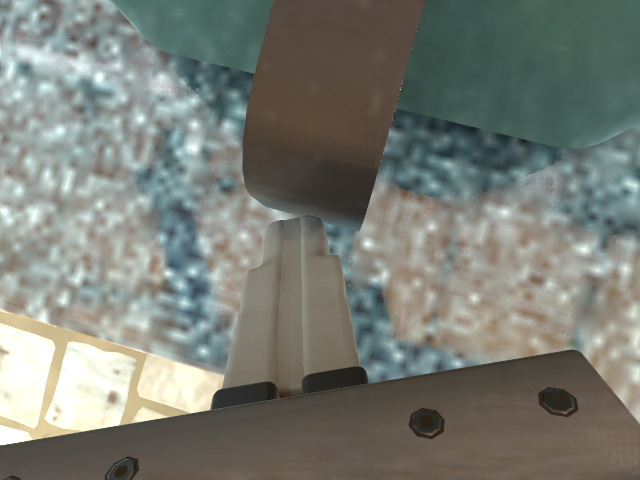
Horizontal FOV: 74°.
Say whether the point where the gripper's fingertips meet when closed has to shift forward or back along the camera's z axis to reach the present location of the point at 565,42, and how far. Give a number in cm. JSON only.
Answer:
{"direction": "back", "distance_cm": 2.2}

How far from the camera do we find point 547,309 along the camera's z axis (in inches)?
9.20

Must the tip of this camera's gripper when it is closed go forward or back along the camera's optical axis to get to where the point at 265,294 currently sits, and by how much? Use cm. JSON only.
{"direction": "back", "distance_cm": 4.5}

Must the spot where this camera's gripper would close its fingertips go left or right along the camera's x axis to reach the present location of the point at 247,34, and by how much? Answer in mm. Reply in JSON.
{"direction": "left", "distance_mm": 24}

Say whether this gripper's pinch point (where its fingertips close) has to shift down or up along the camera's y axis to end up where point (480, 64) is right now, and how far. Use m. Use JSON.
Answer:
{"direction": "up", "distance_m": 0.069}

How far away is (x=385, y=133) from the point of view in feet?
0.34

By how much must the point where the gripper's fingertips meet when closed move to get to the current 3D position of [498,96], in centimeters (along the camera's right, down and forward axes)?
(8.1, -6.4, 2.3)

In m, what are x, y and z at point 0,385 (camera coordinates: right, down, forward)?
(-0.803, 0.366, 1.067)

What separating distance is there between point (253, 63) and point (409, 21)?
12.5 cm

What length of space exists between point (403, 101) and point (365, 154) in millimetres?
113

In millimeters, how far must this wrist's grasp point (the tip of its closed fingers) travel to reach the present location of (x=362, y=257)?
93

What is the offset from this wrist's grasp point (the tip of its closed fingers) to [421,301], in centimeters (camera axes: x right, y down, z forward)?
(6.4, 3.0, 8.4)

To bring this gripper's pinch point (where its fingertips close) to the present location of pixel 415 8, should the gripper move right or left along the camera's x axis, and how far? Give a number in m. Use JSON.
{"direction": "right", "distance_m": 0.030}

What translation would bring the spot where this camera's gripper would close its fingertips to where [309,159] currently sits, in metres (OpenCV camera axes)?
(0.004, -0.025, -0.043)

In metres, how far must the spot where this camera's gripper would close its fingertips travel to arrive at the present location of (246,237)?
0.10

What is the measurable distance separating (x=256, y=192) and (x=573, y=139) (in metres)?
0.16

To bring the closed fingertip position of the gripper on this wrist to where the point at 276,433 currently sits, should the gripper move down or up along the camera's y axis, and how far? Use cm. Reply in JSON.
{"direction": "down", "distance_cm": 2.3}

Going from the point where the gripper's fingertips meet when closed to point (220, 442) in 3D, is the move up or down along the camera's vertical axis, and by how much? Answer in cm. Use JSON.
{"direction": "down", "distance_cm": 2.5}

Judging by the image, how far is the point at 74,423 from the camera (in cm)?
105.1

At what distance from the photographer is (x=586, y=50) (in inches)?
5.21
